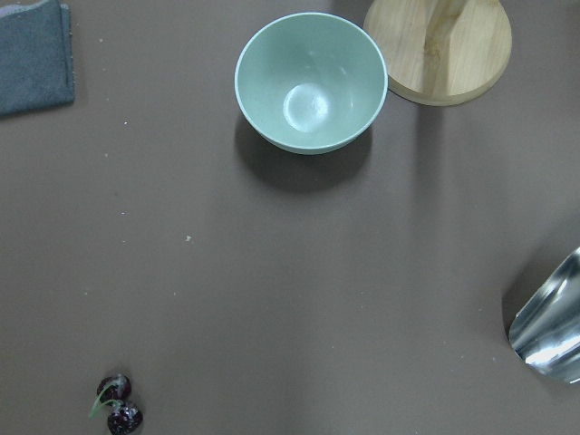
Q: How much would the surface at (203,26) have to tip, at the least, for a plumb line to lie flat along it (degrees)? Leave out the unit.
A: 90
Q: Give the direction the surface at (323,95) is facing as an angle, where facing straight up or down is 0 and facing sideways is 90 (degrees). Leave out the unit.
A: 6
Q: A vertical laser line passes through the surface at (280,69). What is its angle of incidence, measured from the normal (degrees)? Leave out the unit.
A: 47
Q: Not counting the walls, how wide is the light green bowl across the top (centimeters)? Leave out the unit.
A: 12.6
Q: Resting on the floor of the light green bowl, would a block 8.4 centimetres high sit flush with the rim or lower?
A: nope
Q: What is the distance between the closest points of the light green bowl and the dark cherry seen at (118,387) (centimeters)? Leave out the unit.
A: 23.6
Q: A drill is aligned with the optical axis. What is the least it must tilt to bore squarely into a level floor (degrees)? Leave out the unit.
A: 13
